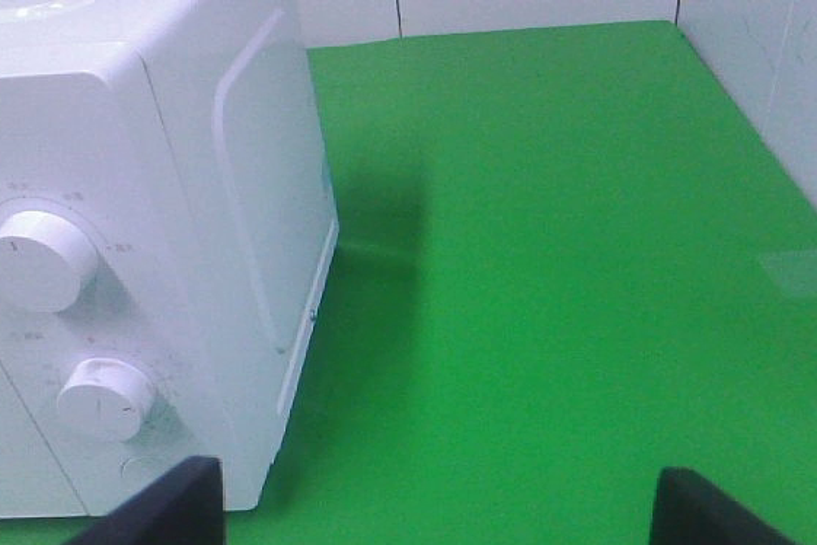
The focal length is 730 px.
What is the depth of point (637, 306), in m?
0.515
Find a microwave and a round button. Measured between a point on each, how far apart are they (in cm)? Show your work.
Microwave: at (158, 214), depth ~ 27.5 cm
Round button: at (38, 258), depth ~ 26.7 cm
Gap across the image ~ 4.3 cm
Depth gap = 27.5 - 26.7 = 0.8 cm
Distance = sqrt(gap across the image**2 + depth gap**2) = sqrt(4.3**2 + 0.8**2) = 4.4 cm
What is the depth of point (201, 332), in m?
0.312
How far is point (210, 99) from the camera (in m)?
0.329
